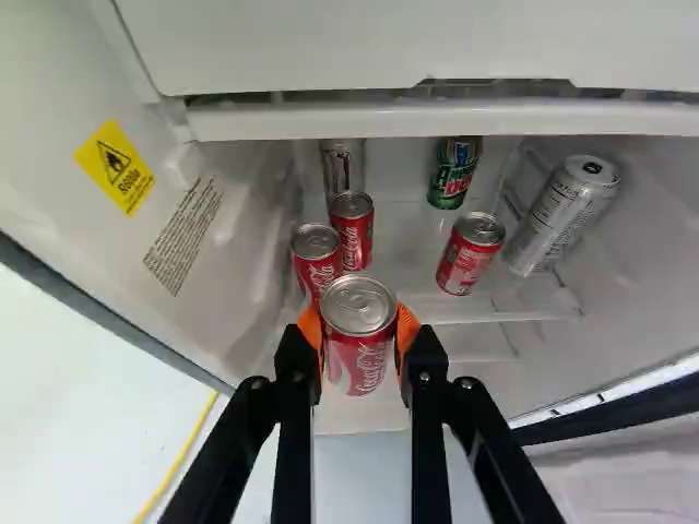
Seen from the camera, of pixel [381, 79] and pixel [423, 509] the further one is pixel [381, 79].
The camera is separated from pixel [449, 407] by one hundred eighteen millimetres.
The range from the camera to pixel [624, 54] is one hundred fourteen millimetres.
